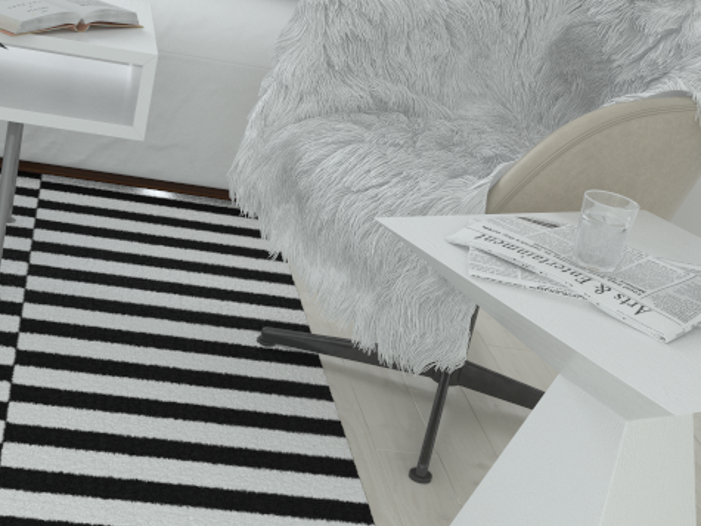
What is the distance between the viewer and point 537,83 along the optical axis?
2.46 metres

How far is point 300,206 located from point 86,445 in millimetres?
529

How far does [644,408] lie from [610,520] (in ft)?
0.86

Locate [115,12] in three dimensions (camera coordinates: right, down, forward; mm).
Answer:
(-431, -459, 2373)

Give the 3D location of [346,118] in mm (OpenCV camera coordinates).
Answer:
(-8, -250, 2271)

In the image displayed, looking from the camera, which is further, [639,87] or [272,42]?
[272,42]

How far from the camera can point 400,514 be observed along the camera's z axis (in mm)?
2023

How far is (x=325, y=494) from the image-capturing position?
203cm

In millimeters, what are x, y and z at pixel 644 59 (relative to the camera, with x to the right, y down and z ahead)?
(527, -365, 2368)

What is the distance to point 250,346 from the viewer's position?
96.8 inches

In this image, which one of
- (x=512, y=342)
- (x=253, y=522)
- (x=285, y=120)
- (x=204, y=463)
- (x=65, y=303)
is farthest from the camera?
(x=512, y=342)

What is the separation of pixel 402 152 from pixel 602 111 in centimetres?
35

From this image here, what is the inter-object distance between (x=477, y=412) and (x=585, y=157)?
68 cm

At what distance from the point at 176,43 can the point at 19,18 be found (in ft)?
2.68

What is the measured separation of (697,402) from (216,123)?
1.90 meters

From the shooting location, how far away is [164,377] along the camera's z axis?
7.45 feet

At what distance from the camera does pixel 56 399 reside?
2.11 m

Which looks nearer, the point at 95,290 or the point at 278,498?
the point at 278,498

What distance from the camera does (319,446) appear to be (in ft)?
7.09

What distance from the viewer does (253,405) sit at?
2.24m

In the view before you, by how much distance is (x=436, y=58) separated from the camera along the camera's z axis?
7.99ft

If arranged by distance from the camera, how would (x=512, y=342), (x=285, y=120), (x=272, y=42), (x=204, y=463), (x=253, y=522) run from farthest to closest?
(x=272, y=42), (x=512, y=342), (x=285, y=120), (x=204, y=463), (x=253, y=522)

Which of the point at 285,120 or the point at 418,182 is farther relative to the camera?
the point at 285,120
